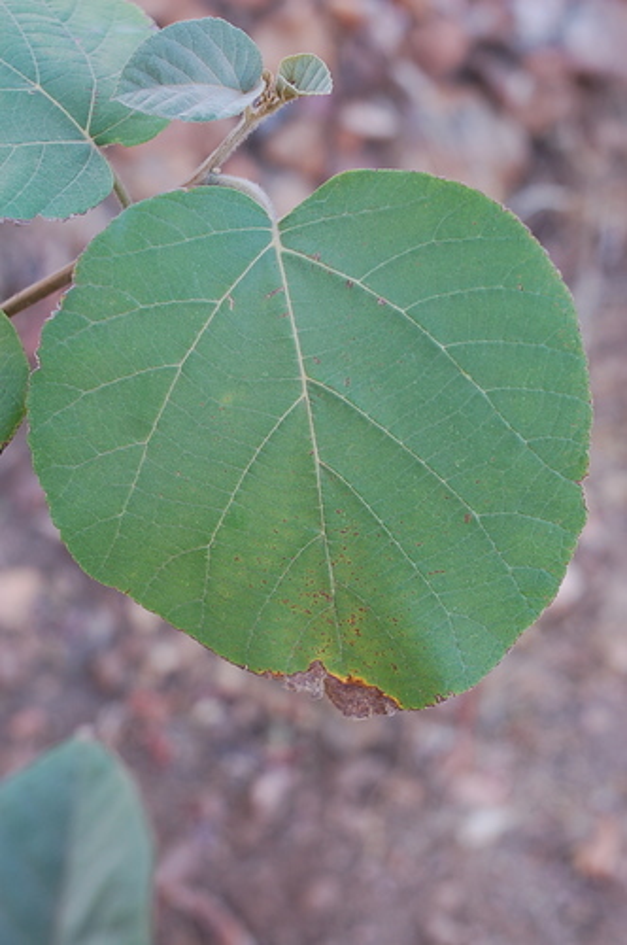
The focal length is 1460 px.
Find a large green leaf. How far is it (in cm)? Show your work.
Pixel: (321, 428)
Endpoints: (46, 337), (582, 511)
Size in pixels = sqrt((582 - 46)**2 + (511 - 337)**2) = 564 px
True size ~ 11.5 cm
Distance from the camera = focal length * true size / size in pixels = 1460 * 11.5 / 564 = 29.8 cm
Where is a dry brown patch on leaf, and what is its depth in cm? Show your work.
Pixel: (340, 692)
Endpoints: (265, 673), (397, 709)
Size in pixels = sqrt((397 - 265)**2 + (709 - 673)**2) = 137 px
True size ~ 2.9 cm
Distance from the camera = focal length * true size / size in pixels = 1460 * 2.9 / 137 = 30.9 cm
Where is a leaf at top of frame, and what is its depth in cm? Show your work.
Pixel: (193, 72)
Endpoints: (119, 84), (261, 61)
Size in pixels = sqrt((261 - 119)**2 + (84 - 61)**2) = 144 px
True size ~ 2.9 cm
Distance from the camera = focal length * true size / size in pixels = 1460 * 2.9 / 144 = 29.4 cm
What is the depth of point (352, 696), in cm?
31.0
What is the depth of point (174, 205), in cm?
29.6
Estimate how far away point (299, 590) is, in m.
0.30
